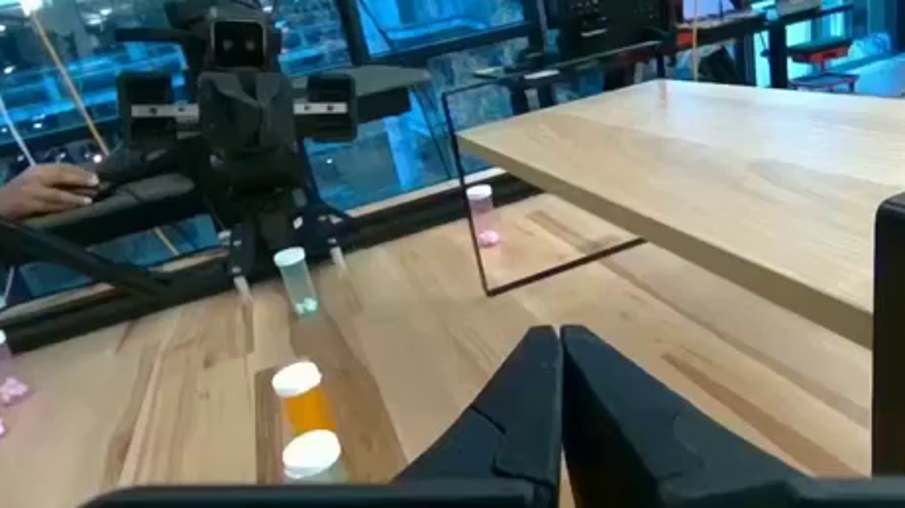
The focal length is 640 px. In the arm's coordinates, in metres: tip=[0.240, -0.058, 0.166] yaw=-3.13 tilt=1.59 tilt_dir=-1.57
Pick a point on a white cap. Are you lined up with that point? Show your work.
White cap: pixel (311, 454)
Spot straight below the gripper: below the image
Error right in the image ≈ -0.126 m
Error up in the image ≈ 0.152 m
Image right, in the arm's axes = (cos(yaw), sin(yaw)) = (cos(-3.13), sin(-3.13)) = (-1.000, -0.012)
Image up, in the arm's axes = (-sin(yaw), cos(yaw)) = (0.012, -1.000)
Move = error right · image right + error up · image up = -0.126 · (-1.000, -0.012) + 0.152 · (0.012, -1.000) = (0.128, -0.150) m
New position = tip + move = (0.240, -0.058) + (0.128, -0.150) = (0.368, -0.208) m
Length of the move = √(0.128² + (-0.150)²) = 0.197 m
Lined up (within 0.02 m)? 0.197 ≥ 0.02, so no
